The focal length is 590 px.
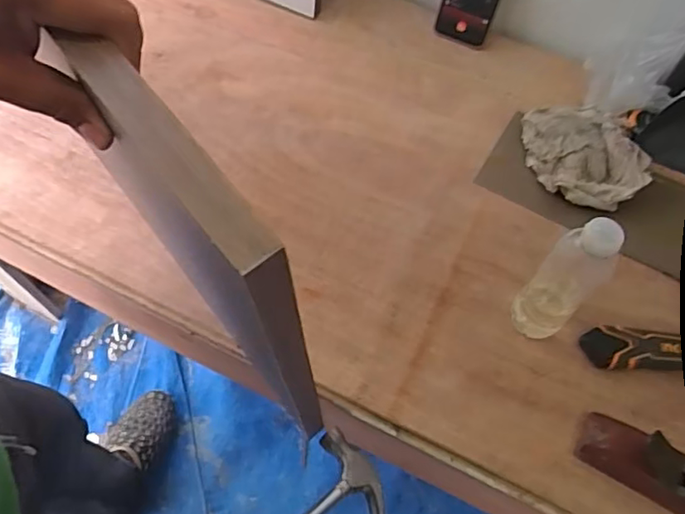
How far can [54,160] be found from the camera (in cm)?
72.3

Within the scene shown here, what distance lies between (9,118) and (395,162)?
0.506 metres

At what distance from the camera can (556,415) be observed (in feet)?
1.956

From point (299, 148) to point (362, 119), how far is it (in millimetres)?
93

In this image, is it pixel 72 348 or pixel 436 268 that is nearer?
pixel 436 268

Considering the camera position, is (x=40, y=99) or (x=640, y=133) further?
(x=640, y=133)

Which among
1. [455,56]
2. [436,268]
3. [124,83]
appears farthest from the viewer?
[455,56]

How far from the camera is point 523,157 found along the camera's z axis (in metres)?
0.743

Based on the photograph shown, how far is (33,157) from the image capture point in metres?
0.726

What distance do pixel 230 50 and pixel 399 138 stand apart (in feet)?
0.899

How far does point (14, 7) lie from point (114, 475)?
85.4 centimetres

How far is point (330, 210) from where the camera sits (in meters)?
0.717

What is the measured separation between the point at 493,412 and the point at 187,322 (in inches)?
13.41

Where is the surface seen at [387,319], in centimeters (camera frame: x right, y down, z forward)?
(4.9, 6.8, 64.0)

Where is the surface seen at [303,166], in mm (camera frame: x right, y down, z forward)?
(-51, -117, 752)

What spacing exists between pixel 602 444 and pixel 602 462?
17 mm

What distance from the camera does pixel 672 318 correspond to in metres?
0.647

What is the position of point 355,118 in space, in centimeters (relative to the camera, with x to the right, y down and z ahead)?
(1.7, -18.5, 78.1)

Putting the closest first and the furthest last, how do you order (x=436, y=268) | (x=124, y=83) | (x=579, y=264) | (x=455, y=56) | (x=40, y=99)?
1. (x=124, y=83)
2. (x=40, y=99)
3. (x=579, y=264)
4. (x=436, y=268)
5. (x=455, y=56)

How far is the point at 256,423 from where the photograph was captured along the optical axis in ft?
3.889

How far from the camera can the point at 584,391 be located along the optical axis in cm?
60.9

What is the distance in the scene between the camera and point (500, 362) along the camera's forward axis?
0.621m

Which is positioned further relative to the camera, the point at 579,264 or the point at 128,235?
the point at 128,235
